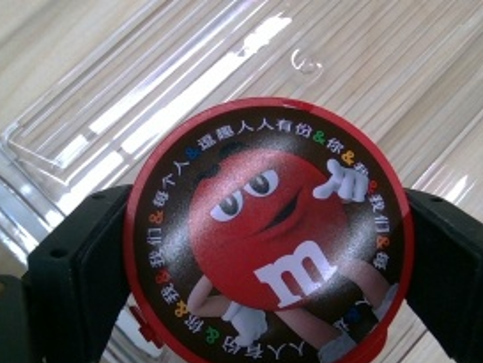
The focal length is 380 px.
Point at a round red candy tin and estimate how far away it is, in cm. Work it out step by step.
Location: (269, 234)
Endpoints: (124, 241), (413, 241)
Size in pixels = 413 - 124 = 289 px
Actual size: about 5.7 cm
Distance from the camera = focal length * actual size / size in pixels = 380 * 5.7 / 289 = 7.5 cm
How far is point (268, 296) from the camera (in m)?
0.07
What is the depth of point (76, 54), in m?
0.18
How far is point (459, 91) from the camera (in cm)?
18.6
